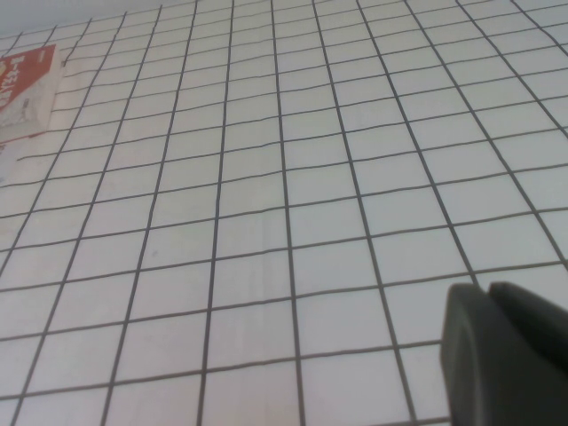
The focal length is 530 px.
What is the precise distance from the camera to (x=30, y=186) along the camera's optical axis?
0.429 metres

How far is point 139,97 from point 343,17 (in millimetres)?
226

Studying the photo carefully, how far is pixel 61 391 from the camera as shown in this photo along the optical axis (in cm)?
27.7

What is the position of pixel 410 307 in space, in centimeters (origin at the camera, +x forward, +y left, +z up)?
(27.4, -6.8, -4.5)

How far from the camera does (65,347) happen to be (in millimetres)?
298

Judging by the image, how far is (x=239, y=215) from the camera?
357 millimetres

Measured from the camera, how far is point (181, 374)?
27.1cm

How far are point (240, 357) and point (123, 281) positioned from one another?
100 mm

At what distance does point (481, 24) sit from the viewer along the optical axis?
500 millimetres

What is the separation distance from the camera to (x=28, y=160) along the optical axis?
458 millimetres

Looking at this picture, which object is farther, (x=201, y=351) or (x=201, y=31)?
(x=201, y=31)

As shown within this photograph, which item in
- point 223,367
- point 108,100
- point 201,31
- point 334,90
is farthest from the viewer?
point 201,31

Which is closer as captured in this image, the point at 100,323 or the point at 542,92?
the point at 100,323

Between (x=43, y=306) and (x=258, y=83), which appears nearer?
(x=43, y=306)

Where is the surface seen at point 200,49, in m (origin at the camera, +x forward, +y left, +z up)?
(0.567, 0.081, 0.179)

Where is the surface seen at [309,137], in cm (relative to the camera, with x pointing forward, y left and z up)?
(41.0, -2.5, 6.3)

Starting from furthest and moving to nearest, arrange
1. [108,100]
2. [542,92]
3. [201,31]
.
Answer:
1. [201,31]
2. [108,100]
3. [542,92]

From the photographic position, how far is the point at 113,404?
26.5 centimetres

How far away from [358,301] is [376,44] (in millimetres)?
305

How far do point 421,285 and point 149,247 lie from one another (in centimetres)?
17.3

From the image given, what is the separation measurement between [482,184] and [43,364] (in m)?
0.276

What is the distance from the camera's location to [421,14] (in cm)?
53.5

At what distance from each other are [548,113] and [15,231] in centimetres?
38.7
